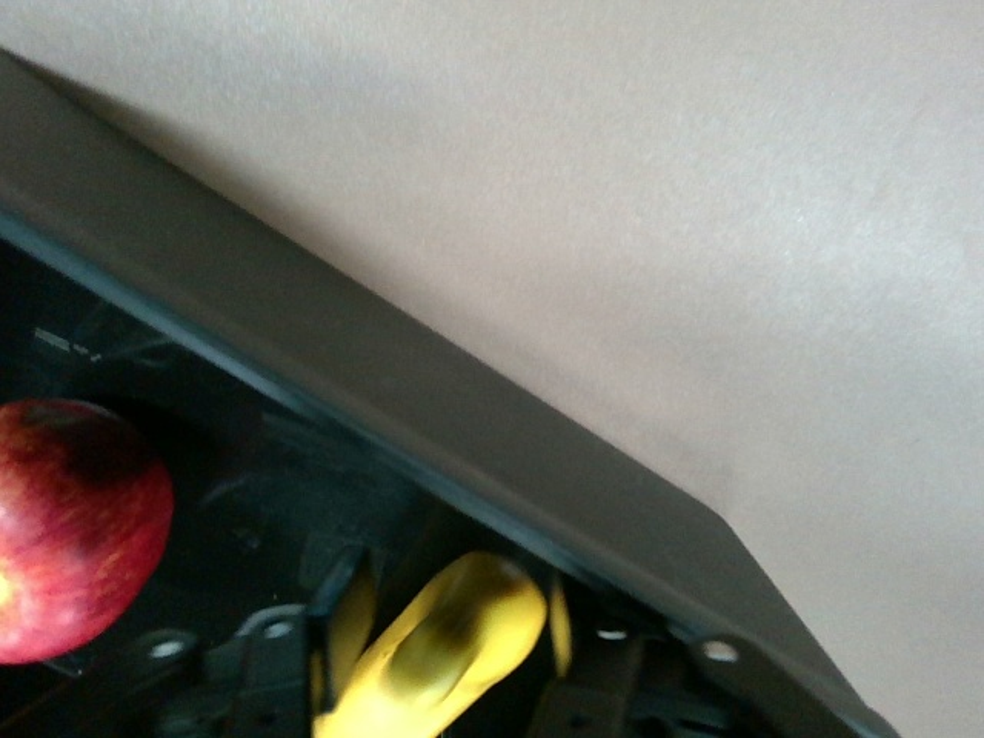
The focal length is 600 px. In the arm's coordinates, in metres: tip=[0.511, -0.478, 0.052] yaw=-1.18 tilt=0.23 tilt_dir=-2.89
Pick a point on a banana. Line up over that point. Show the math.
Banana: pixel (469, 629)
Going straight down, the gripper lands at: (463, 571)
Error right in the picture: about 0.003 m
Error up in the picture: about -0.010 m
Picture right, in the arm's axes = (cos(yaw), sin(yaw)) = (cos(-1.18), sin(-1.18)) = (0.381, -0.925)
Picture up, in the arm's axes = (-sin(yaw), cos(yaw)) = (0.925, 0.381)
Move = error right * picture right + error up * picture up = 0.003 * (0.381, -0.925) + (-0.010) * (0.925, 0.381) = (-0.008, -0.007) m
New position = tip + move = (0.511, -0.478) + (-0.008, -0.007) = (0.503, -0.485) m
Distance to move = sqrt((-0.008)^2 + (-0.007)^2) = 0.011 m
Lined up to begin with (within 0.02 m)? 0.011 < 0.02, so yes
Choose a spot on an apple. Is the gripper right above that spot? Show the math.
Apple: pixel (86, 498)
Going straight down, the gripper lands at: (463, 571)
Error right in the picture: about -0.103 m
Error up in the picture: about 0.029 m
Picture right, in the arm's axes = (cos(yaw), sin(yaw)) = (cos(-1.18), sin(-1.18)) = (0.381, -0.925)
Picture up, in the arm's axes = (-sin(yaw), cos(yaw)) = (0.925, 0.381)
Move = error right * picture right + error up * picture up = -0.103 * (0.381, -0.925) + 0.029 * (0.925, 0.381) = (-0.012, 0.106) m
New position = tip + move = (0.511, -0.478) + (-0.012, 0.106) = (0.499, -0.372) m
Distance to move = sqrt((-0.012)^2 + 0.106^2) = 0.107 m
Lined up (within 0.02 m)? 0.107 >= 0.02, so no
